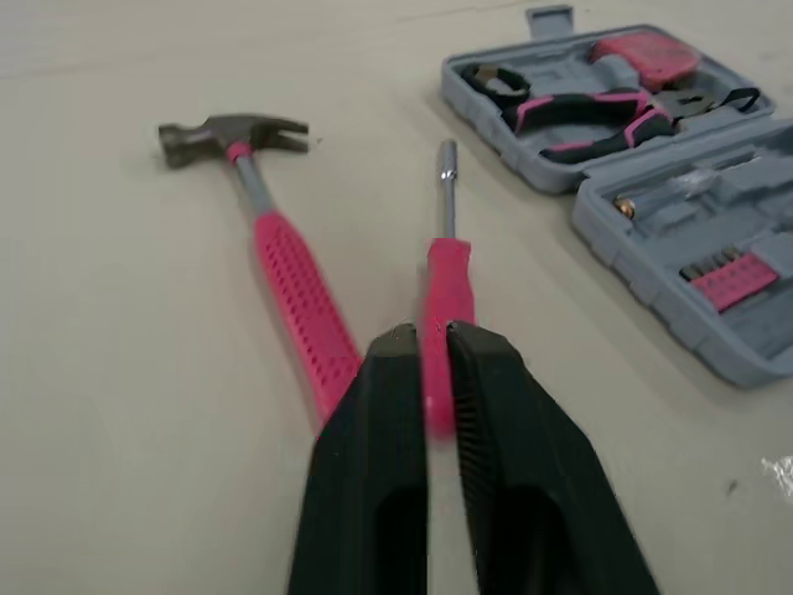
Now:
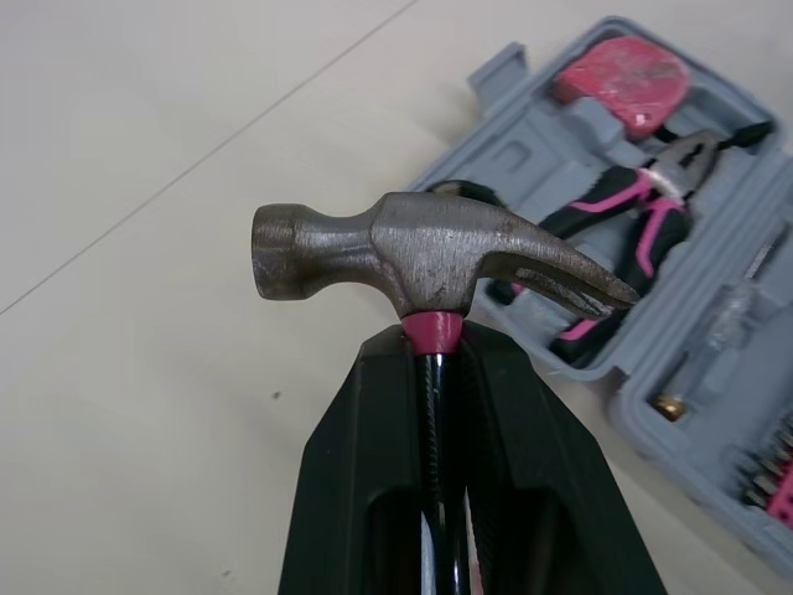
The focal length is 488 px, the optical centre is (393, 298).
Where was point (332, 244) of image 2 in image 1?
moved
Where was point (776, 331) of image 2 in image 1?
[731, 202]
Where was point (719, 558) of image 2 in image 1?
[639, 317]
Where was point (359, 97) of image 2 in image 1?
[444, 29]
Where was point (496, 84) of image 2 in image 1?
[546, 29]
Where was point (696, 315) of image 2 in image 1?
[663, 169]
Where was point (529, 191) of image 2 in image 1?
[551, 86]
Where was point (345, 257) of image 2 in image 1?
moved
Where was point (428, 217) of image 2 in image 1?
moved
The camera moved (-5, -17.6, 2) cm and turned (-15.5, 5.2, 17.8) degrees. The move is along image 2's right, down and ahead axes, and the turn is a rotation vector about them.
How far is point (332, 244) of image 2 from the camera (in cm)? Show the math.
Match in image 1: it moved, so can't triangulate
Depth by eye ≈ 9.6 cm
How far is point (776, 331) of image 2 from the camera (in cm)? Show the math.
Match in image 1: (731, 202)
Lens distortion: too large to triangulate
Depth by eye ≈ 21.1 cm
